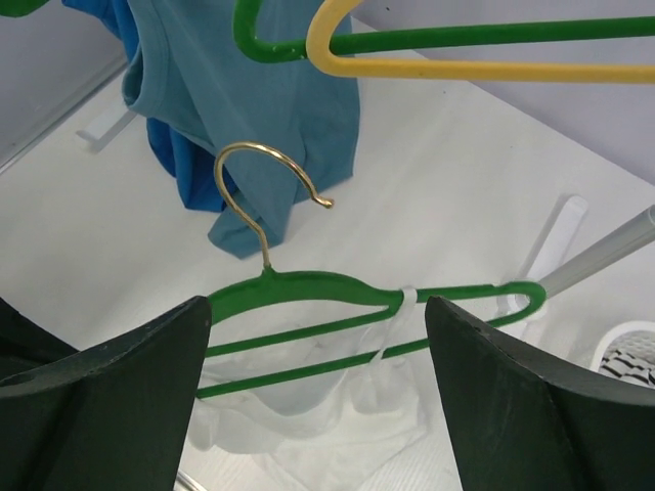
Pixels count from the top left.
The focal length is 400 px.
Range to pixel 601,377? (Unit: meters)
That's 0.080 m.
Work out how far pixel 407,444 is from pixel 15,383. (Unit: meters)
About 0.470 m apart.
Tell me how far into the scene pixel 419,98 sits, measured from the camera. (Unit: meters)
Around 0.650 m.
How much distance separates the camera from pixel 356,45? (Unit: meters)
That's 0.224 m.
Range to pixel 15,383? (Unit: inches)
2.9 in or so.
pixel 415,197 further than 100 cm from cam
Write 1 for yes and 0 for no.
0
